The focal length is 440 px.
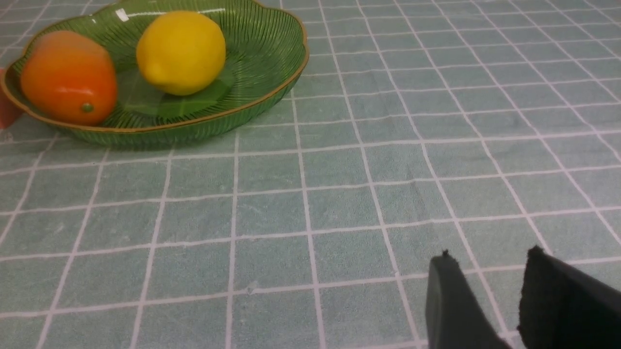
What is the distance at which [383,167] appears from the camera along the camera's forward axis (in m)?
0.327

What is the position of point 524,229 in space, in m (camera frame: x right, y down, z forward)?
(0.131, 0.030, 0.283)

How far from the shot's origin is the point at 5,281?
0.254 meters

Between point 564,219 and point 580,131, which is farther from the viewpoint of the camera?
point 580,131

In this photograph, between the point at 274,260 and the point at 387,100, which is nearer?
the point at 274,260

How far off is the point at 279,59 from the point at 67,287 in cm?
27.8

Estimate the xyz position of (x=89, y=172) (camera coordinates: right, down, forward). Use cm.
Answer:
(-16.8, -0.7, 32.3)

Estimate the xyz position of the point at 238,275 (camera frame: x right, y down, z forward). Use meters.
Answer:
(-0.047, 0.054, 0.257)

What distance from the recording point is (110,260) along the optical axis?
0.869 feet

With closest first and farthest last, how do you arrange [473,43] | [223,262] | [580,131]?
[223,262] < [580,131] < [473,43]

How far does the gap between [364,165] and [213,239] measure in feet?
0.405

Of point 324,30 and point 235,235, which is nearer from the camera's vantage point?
point 235,235

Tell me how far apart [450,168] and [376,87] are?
12.6cm

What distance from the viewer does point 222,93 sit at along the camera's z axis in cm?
40.5

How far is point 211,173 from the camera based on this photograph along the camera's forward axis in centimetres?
32.3

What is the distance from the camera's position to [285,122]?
37.0cm

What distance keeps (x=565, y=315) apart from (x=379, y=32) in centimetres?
44.9

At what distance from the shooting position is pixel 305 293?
248 mm

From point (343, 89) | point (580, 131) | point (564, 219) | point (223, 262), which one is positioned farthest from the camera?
point (343, 89)

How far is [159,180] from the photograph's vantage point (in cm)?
31.8

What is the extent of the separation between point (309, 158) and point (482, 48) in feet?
0.835

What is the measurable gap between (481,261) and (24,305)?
0.855ft

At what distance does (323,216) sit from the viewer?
292 mm
